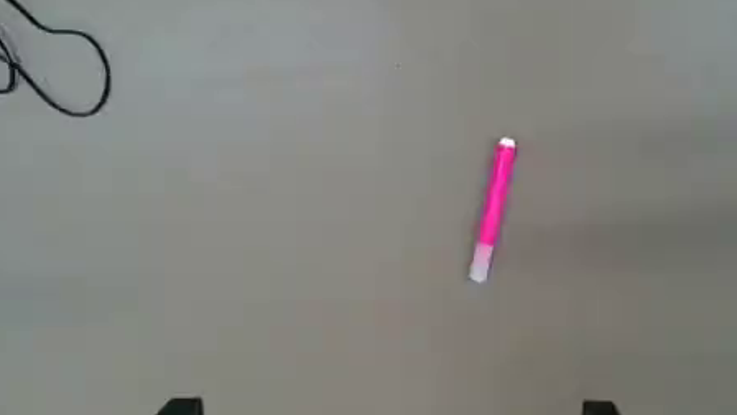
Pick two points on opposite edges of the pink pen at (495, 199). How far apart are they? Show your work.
Real size ≈ 13.3 cm
Opposite edges: (477, 282), (509, 139)
Apparent size = √((509 − 477)² + (282 − 139)²) = 147 px
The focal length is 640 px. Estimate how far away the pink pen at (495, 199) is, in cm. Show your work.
Depth = focal length × real size ÷ apparent size = 640 × 13.3 ÷ 147 = 57.9 cm
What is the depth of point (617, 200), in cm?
57.4
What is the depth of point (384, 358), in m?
0.611
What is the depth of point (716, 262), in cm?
58.2
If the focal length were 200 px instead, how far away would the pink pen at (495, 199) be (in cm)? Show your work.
Depth = focal length × real size ÷ apparent size = 200 × 13.3 ÷ 147 = 18.1 cm
